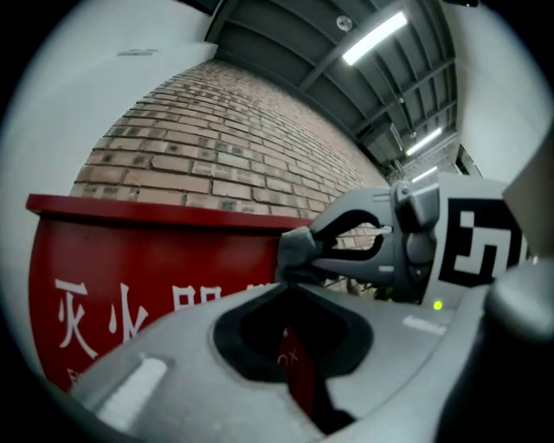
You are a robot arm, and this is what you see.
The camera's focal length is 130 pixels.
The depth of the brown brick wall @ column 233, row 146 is 0.43 m.
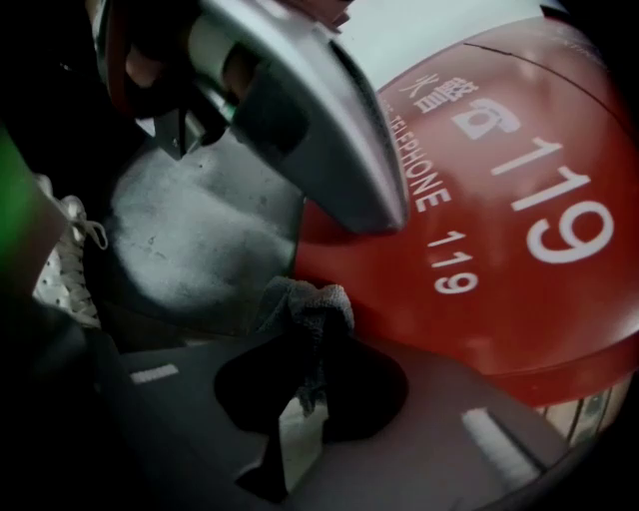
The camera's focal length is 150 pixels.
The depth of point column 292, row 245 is 0.22 m.
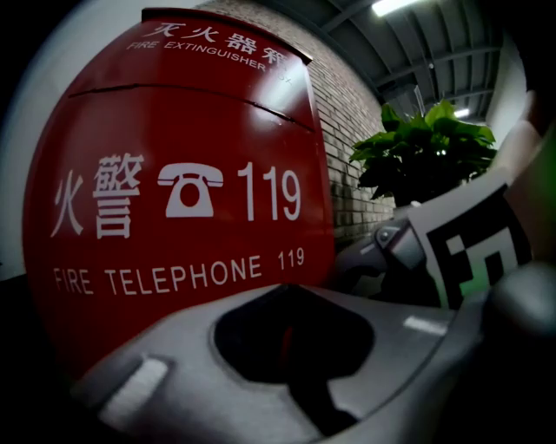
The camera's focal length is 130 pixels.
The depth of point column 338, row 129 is 0.57 m.
